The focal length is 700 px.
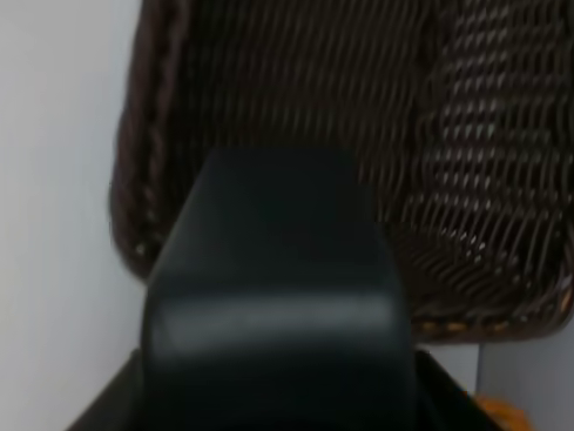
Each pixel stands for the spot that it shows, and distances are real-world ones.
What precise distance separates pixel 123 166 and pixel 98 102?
4.12 inches

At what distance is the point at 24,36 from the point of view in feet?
0.963

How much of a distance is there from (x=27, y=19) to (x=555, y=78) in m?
0.220

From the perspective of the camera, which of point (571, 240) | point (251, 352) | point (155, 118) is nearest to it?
point (251, 352)

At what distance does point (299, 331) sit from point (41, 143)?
0.239 meters

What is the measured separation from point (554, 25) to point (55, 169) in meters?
0.217

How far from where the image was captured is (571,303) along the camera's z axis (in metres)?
0.279

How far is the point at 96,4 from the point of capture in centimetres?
30.6

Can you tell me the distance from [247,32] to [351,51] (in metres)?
0.055

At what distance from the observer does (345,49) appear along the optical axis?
1.156 ft

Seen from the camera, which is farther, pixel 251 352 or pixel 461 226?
pixel 461 226

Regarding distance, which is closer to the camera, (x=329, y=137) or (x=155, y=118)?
(x=155, y=118)

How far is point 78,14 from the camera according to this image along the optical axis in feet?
0.993

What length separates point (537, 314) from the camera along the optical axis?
27.8 cm

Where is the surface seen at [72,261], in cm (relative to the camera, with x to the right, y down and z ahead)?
(-9.2, 2.0, 30.1)

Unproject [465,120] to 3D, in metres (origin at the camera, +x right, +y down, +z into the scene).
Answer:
(0.084, -0.045, 0.339)

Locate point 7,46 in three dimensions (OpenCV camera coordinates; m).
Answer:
(-0.116, -0.070, 0.291)

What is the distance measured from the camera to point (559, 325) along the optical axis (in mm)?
280

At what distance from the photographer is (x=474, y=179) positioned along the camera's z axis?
32.9cm

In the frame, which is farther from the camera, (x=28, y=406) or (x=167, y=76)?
(x=28, y=406)

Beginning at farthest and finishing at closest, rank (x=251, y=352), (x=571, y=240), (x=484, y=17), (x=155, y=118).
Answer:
(x=484, y=17)
(x=571, y=240)
(x=155, y=118)
(x=251, y=352)

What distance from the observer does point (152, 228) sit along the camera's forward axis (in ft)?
0.710

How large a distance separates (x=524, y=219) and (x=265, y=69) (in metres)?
0.135
